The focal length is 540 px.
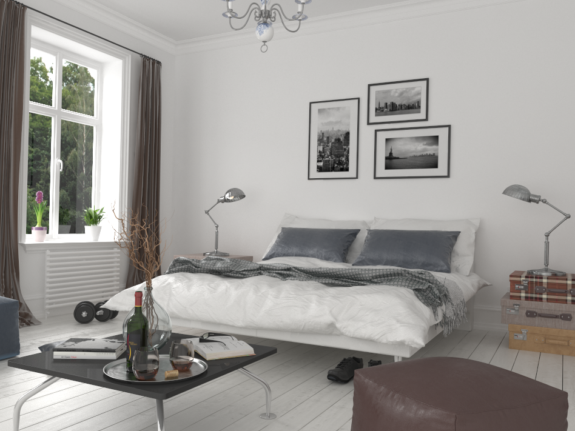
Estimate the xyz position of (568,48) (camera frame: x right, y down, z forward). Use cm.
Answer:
(235, -140, 457)

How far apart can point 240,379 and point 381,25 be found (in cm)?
379

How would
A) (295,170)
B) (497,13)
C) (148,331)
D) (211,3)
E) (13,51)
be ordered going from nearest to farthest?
(148,331), (13,51), (497,13), (211,3), (295,170)

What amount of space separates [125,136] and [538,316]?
430 centimetres

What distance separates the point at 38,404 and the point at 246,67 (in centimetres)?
436

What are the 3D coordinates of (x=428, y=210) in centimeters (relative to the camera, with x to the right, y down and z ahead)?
(132, -4, 505)

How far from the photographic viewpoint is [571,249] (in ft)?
14.8

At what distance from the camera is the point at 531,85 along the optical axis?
4.68m

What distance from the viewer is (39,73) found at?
5.19 metres

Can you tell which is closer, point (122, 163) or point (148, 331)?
point (148, 331)

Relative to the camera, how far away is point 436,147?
5029mm

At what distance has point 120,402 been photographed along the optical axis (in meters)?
2.60

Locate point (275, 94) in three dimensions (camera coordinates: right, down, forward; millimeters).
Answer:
(-135, -1305, 5831)

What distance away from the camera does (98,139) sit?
582 centimetres

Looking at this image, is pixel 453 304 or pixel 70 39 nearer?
pixel 453 304

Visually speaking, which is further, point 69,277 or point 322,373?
point 69,277

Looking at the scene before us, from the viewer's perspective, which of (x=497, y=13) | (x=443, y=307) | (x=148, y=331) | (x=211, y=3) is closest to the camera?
(x=148, y=331)

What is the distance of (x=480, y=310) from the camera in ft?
15.8

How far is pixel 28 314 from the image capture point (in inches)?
176

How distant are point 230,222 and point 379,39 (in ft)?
8.17

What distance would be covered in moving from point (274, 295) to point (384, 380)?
4.66 feet

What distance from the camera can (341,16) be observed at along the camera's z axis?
214 inches

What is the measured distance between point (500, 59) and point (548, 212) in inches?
55.7
